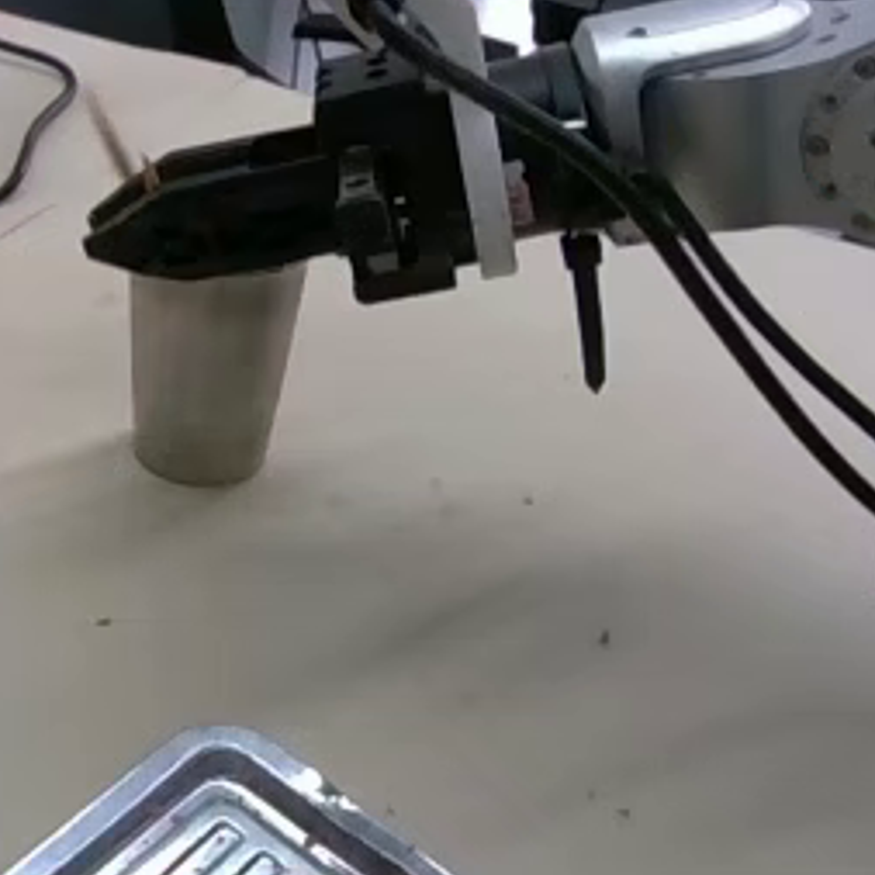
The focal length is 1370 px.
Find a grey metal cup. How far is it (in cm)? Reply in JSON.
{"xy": [209, 340], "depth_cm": 41.2}
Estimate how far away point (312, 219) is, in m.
0.364
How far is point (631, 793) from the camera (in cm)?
36.0
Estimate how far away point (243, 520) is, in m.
0.446
